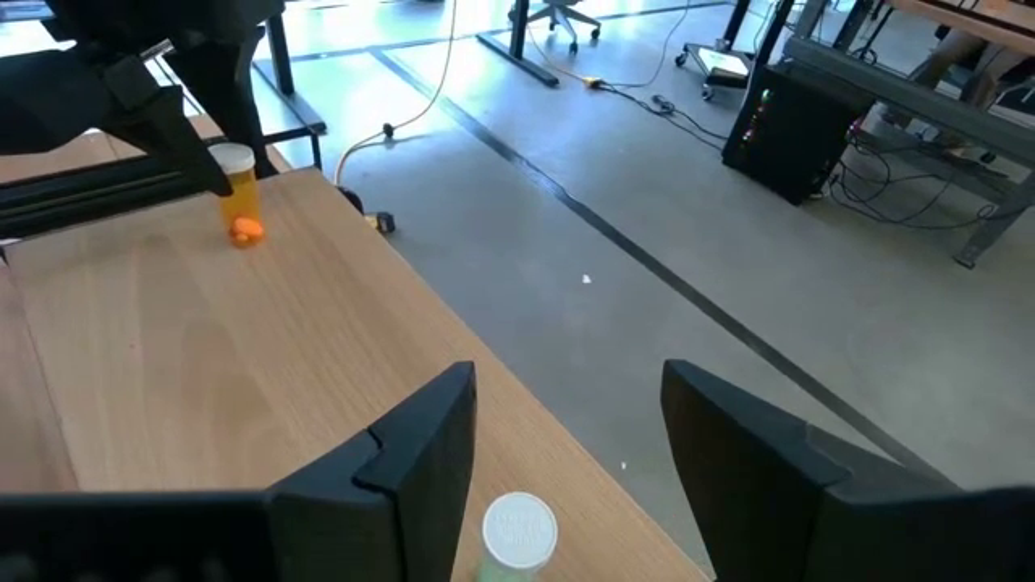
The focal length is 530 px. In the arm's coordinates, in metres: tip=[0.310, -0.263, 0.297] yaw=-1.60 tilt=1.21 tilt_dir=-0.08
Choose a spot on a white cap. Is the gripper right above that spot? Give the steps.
White cap: at (519, 524)
Spot straight below the gripper: (518, 563)
Offset right in the image ≈ 0.001 m
Offset up in the image ≈ 0.012 m
Image right, in the arm's axes = (cos(yaw), sin(yaw)) = (cos(-1.60), sin(-1.60)) = (-0.029, -1.000)
Image up, in the arm's axes = (-sin(yaw), cos(yaw)) = (1.000, -0.029)
Move = offset right × image right + offset up × image up = 0.001 × (-0.029, -1.000) + 0.012 × (1.000, -0.029) = (0.012, -0.001) m
Target = tip + move = (0.310, -0.263) + (0.012, -0.001) = (0.322, -0.264) m
Distance to move = √(0.012² + (-0.001)²) = 0.012 m
Lined up (within 0.02 m)? 0.012 < 0.02, so yes
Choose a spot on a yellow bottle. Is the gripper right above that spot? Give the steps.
Yellow bottle: at (235, 156)
Spot straight below the gripper: (518, 563)
Offset right in the image ≈ -0.175 m
Offset up in the image ≈ 0.217 m
Image right, in the arm's axes = (cos(yaw), sin(yaw)) = (cos(-1.60), sin(-1.60)) = (-0.029, -1.000)
Image up, in the arm's axes = (-sin(yaw), cos(yaw)) = (1.000, -0.029)
Move = offset right × image right + offset up × image up = -0.175 × (-0.029, -1.000) + 0.217 × (1.000, -0.029) = (0.222, 0.169) m
Target = tip + move = (0.310, -0.263) + (0.222, 0.169) = (0.532, -0.094) m
Distance to move = √(0.222² + 0.169²) = 0.279 m
Lined up (within 0.02 m)? 0.279 ≥ 0.02, so no
